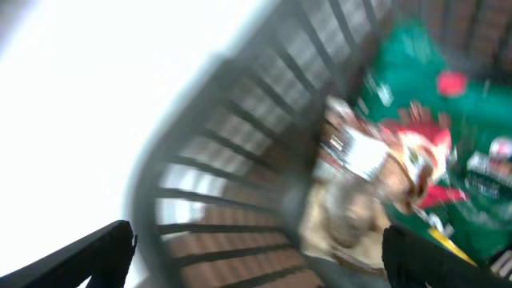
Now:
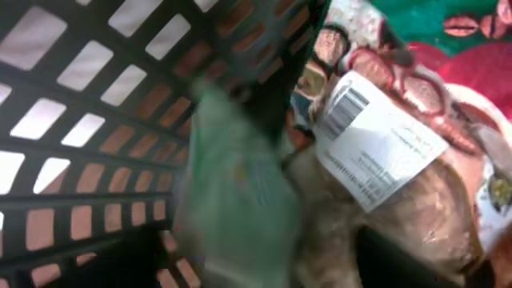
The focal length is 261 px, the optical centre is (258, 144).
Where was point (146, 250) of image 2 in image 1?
on the gripper
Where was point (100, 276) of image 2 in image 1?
on the gripper
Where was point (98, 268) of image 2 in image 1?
on the gripper
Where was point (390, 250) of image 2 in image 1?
on the gripper
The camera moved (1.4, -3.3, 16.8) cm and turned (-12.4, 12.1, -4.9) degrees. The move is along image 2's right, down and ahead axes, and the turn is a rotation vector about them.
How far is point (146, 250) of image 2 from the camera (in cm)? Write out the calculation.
In image 1: it moves with the camera, so can't triangulate
Depth ~ 8.6 cm
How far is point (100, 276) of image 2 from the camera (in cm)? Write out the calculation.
In image 1: it moves with the camera, so can't triangulate
Depth ~ 6.3 cm
